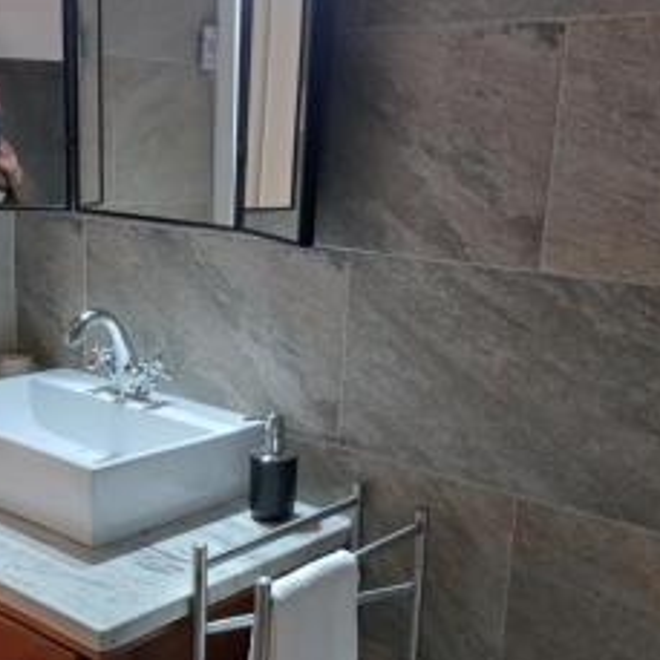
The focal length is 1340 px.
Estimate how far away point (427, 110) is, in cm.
192.1
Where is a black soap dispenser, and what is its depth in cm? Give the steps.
Location: (272, 476)
Opposite edges: (269, 520), (275, 413)
Size in the image = √((275 − 269)² + (520 − 413)²) = 107 px
True size ≈ 16.2 cm
Distance from the camera = focal length × true size ÷ size in the image = 1340 × 16.2 ÷ 107 = 202.9 cm
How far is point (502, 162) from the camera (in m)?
1.858
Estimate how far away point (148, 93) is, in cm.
230.1
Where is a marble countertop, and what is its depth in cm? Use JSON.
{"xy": [47, 557], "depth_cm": 192.3}
